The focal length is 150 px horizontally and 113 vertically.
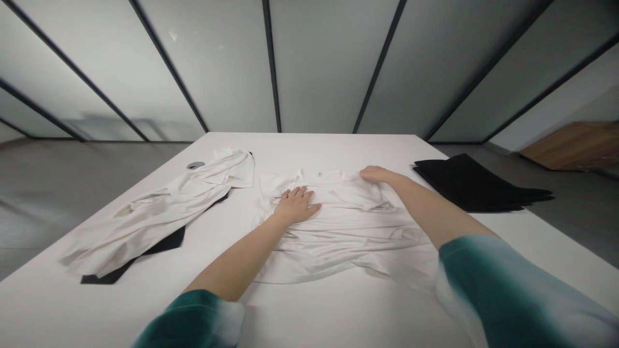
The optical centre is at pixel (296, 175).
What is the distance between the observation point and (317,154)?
679mm

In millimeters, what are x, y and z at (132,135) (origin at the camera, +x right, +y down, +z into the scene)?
(-2647, -848, 2428)

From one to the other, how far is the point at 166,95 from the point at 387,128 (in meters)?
2.711

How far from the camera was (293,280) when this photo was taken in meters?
0.291

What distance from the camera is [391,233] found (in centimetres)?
35.6

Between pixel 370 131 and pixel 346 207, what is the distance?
6.491 ft

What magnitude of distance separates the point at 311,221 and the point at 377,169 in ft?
0.979

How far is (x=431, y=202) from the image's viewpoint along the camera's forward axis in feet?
0.958

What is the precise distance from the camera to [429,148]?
72.3 centimetres

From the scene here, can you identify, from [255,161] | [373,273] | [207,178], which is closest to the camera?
[373,273]

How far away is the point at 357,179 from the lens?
1.720 ft

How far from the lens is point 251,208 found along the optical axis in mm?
457

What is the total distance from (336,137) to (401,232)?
0.674 meters

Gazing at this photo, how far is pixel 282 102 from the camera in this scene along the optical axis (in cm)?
171.8

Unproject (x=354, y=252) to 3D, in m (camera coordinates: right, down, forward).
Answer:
(0.122, 0.214, 0.314)

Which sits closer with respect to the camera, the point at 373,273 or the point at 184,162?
the point at 373,273

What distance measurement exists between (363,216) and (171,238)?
48.4cm

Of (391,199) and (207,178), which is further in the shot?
(207,178)

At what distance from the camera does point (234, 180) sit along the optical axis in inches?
20.01

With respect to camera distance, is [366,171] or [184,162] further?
[184,162]

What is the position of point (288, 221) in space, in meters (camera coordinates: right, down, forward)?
(-0.018, 0.145, 0.357)

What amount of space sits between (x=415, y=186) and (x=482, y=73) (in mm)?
2239

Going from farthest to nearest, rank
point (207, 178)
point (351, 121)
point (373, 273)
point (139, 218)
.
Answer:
point (351, 121) > point (207, 178) > point (139, 218) > point (373, 273)
